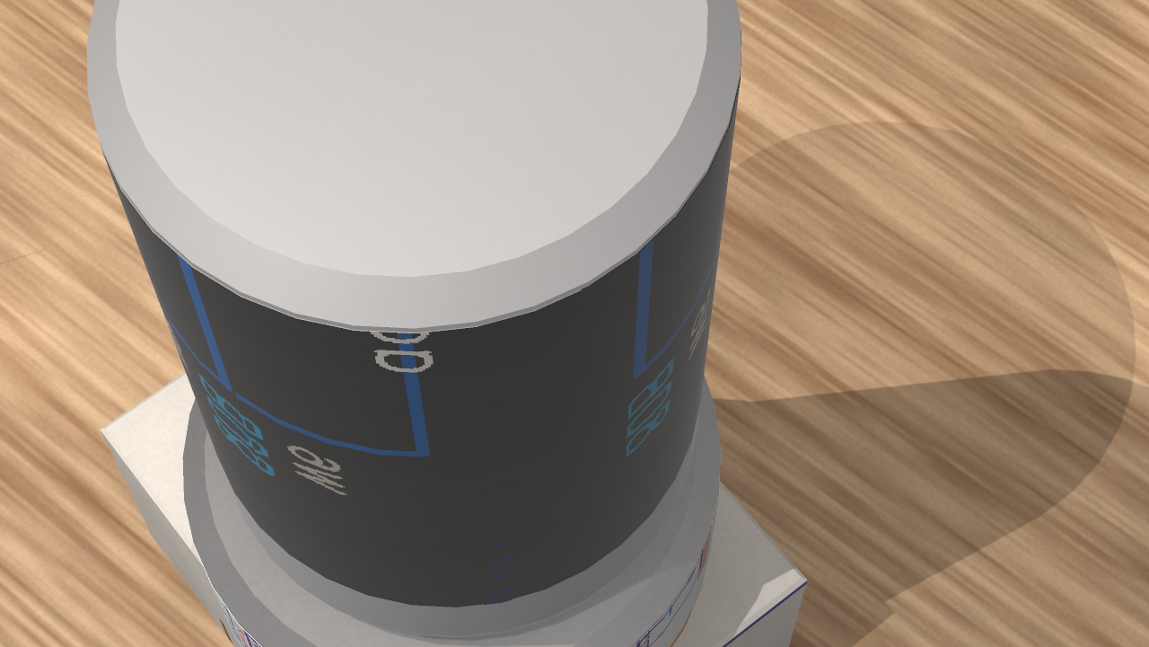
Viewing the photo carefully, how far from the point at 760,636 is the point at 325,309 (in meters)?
0.167

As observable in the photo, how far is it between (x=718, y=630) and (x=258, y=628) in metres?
0.080

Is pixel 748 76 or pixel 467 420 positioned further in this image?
pixel 748 76

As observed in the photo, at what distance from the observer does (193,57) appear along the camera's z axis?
0.237 metres

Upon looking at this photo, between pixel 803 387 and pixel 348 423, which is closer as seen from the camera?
pixel 348 423

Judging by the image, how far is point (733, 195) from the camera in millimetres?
458

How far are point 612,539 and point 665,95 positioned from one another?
0.090m

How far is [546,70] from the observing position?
0.236 m

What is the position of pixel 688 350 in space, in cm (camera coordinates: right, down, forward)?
(1.5, 0.4, 27.6)

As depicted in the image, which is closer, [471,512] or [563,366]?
[563,366]

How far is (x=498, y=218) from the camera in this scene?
0.748ft

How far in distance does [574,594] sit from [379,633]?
31 mm

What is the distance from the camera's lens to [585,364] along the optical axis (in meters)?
0.247

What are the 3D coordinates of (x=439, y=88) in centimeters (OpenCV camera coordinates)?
(-1.5, -2.6, 23.5)

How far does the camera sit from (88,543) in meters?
0.423

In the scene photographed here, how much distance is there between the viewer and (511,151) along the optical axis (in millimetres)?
232

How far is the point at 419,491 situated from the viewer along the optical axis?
0.267 m

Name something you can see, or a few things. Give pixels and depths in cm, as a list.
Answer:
- can [433,276]: 22.5 cm
